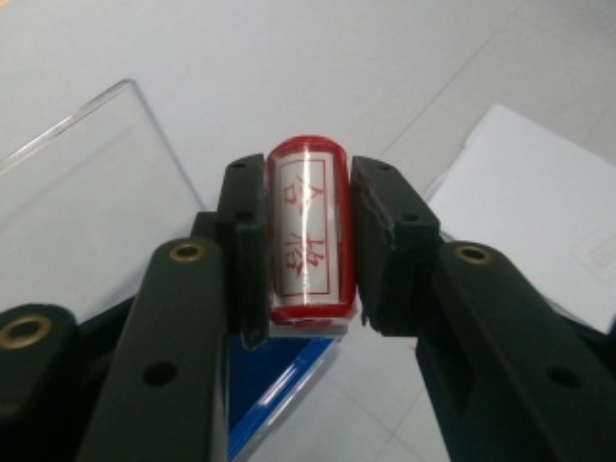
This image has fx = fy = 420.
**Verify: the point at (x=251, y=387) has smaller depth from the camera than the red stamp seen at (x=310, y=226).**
Nope

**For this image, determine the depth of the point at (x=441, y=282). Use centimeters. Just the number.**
7.8

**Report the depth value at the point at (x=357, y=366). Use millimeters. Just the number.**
202

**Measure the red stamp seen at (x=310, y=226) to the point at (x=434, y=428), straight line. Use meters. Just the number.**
0.138

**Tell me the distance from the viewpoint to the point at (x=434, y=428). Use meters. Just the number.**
0.192

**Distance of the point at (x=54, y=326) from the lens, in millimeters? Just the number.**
60

